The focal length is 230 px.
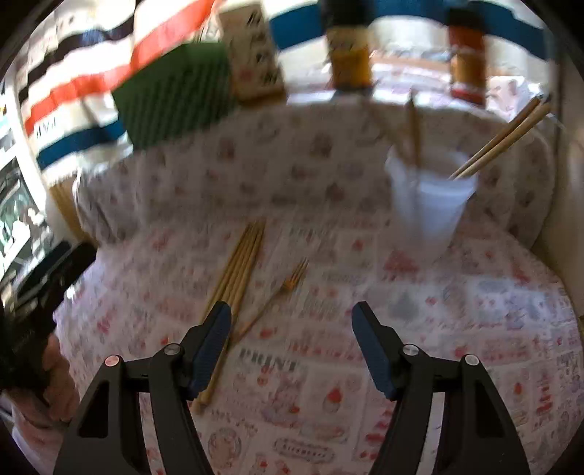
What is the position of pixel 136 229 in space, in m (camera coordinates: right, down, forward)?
(-0.402, -0.044, 0.478)

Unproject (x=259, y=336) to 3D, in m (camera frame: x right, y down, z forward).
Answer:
(-0.029, 0.081, 0.190)

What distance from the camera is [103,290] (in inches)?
10.71

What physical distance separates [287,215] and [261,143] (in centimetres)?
10.9

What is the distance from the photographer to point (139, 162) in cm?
32.7

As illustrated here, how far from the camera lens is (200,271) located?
26.6cm

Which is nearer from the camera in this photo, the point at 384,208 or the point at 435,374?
the point at 435,374

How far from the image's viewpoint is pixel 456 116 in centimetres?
18.6

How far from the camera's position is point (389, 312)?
18.4 cm

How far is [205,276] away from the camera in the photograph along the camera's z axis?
0.257 metres

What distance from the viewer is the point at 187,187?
1.146 feet

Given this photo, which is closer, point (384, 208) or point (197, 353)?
point (197, 353)

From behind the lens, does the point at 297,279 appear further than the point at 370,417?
Yes

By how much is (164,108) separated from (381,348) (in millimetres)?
351

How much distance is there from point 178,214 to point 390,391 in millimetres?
430

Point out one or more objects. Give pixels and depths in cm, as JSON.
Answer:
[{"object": "chopsticks", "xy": [237, 266], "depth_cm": 25.8}, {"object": "cup", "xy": [431, 197], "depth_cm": 16.1}]

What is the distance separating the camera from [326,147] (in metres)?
0.266

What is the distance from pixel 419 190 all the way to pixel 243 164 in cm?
23.6
